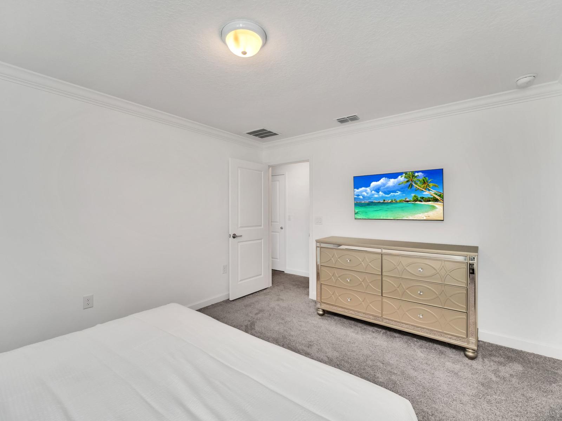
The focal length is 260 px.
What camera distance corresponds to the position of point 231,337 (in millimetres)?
1530

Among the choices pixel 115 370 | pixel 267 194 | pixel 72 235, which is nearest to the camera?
pixel 115 370

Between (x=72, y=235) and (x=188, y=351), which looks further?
(x=72, y=235)

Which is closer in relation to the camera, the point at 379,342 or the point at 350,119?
the point at 379,342

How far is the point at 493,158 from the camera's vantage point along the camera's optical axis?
2.63 m

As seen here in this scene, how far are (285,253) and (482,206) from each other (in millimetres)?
3567

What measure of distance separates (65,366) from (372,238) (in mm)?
3085

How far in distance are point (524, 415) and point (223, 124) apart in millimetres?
3856

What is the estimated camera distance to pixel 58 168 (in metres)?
2.32

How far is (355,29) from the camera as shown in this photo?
5.42ft

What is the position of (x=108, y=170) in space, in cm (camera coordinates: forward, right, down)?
(265, -176, -41)

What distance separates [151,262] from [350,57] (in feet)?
9.45

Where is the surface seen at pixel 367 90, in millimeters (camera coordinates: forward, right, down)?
(2471, 828, -1146)

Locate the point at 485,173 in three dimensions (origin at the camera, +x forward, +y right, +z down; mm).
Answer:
(2672, 2105, -382)

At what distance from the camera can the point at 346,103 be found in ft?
9.11

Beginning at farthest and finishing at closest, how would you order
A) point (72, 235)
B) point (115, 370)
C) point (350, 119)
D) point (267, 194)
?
point (267, 194) → point (350, 119) → point (72, 235) → point (115, 370)

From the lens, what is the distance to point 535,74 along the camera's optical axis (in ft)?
7.18

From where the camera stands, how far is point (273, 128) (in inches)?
143

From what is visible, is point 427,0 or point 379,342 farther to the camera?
point 379,342

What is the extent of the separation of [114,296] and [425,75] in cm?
361

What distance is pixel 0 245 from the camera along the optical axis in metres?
2.04

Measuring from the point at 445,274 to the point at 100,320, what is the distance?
3.39m

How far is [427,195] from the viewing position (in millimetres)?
2959
